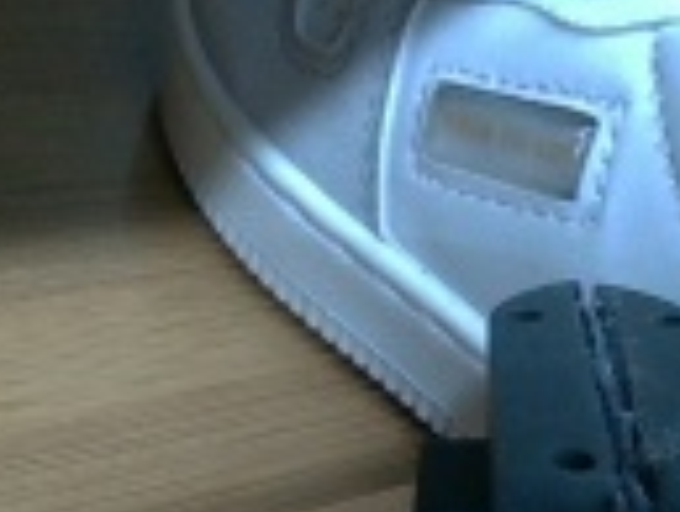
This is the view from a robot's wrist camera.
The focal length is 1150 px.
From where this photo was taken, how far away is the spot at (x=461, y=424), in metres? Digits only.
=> 0.131
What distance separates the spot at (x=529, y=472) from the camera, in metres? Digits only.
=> 0.078
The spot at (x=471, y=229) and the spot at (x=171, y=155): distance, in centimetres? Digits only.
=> 6.6
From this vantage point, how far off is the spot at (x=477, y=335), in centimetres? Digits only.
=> 12.5
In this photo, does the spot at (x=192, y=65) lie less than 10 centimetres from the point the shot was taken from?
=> No
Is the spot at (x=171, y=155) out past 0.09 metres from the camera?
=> Yes
